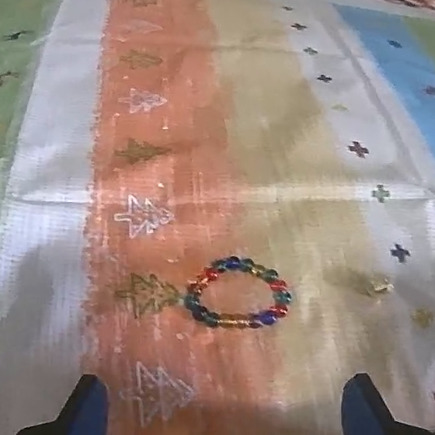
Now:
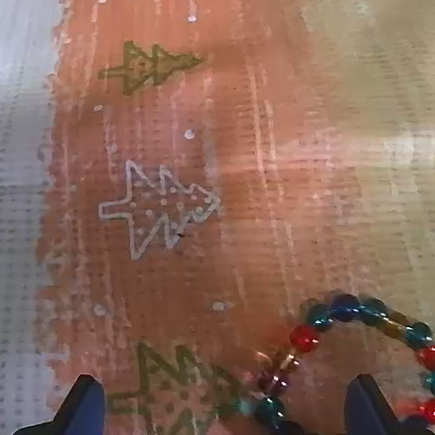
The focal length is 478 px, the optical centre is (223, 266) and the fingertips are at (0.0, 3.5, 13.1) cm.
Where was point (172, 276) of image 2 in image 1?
[149, 247]
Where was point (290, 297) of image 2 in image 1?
[206, 258]
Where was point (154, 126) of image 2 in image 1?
[144, 179]
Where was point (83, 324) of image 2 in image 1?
[104, 263]
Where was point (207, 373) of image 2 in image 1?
[163, 286]
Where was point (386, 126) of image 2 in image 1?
[262, 182]
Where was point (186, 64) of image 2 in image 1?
[161, 151]
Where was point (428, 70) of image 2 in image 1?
[292, 153]
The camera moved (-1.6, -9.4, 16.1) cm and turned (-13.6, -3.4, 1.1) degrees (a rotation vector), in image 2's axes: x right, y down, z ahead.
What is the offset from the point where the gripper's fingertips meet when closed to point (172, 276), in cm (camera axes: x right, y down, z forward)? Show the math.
In image 1: (149, 247)
Lens distortion: small
With the camera's turn undone = (149, 247) rotated by (13.6, 3.4, -1.1) degrees = (174, 132)
Parallax in y = 132 - 276 = -144 px
Pixels from centre = 132 - 266 = -134 px
Depth = (focal length * move down - pixels from centre * move ahead) / parallax = (478 * (-9.4) - (-134) * 16.1) / (-144) = (-4493.2 - (-2157.4)) / (-144) = -2335.8 / (-144) = 16.2 cm
Right of the camera = (x - centre x) * depth / focal length = (172 - 223) * 16.2 / 478 = -1.7 cm
Down from the camera = (y - centre y) * depth / focal length = (276 - 266) * 16.2 / 478 = 0.3 cm
From the fingertips = (right, down, depth) - fingertips = (-1.7, 0.3, 16.2) - (0.0, 3.5, 13.1) = (-1.7, -3.2, 3.1) cm
Would the fingertips close on that exact spot? no
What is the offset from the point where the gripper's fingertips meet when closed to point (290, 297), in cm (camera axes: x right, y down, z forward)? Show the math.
In image 1: (206, 258)
Lens distortion: small
With the camera's turn undone = (206, 258) rotated by (13.6, 3.4, -1.1) degrees = (233, 142)
Parallax in y = 142 - 297 = -155 px
Pixels from centre = 142 - 266 = -124 px
Depth = (focal length * move down - pixels from centre * move ahead) / parallax = (478 * (-9.4) - (-124) * 16.1) / (-155) = (-4493.2 - (-1996.4)) / (-155) = -2496.8 / (-155) = 16.1 cm
Right of the camera = (x - centre x) * depth / focal length = (290 - 223) * 16.1 / 478 = 2.3 cm
Down from the camera = (y - centre y) * depth / focal length = (297 - 266) * 16.1 / 478 = 1.0 cm
From the fingertips = (right, down, depth) - fingertips = (2.3, 1.0, 16.1) - (0.0, 3.5, 13.1) = (2.3, -2.5, 3.0) cm
Would the fingertips close on that exact spot? no
